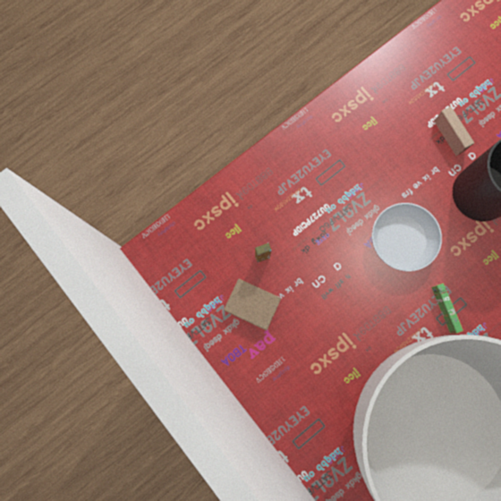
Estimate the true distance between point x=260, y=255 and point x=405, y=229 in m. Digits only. 0.203
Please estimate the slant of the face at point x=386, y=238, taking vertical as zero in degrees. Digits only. 90
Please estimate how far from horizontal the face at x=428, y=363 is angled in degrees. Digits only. 0
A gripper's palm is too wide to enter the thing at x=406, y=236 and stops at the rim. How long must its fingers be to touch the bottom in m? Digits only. 0.023
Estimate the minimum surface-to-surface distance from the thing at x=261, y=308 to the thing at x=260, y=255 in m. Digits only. 0.031
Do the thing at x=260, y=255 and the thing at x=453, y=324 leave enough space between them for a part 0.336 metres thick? No
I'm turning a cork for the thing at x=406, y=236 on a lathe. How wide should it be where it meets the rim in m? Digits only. 0.086
